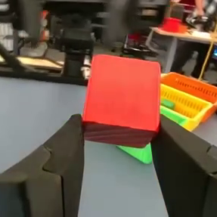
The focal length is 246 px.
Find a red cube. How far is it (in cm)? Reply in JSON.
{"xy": [122, 99], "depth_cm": 9.7}
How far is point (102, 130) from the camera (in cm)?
9.9
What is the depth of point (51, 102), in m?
0.52
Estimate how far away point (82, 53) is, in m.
0.62
